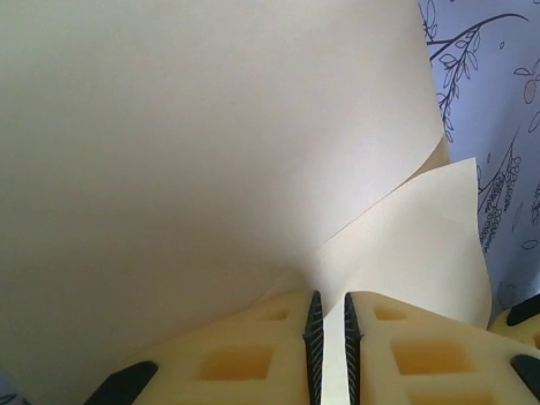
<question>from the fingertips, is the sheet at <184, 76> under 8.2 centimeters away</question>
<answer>Yes.</answer>
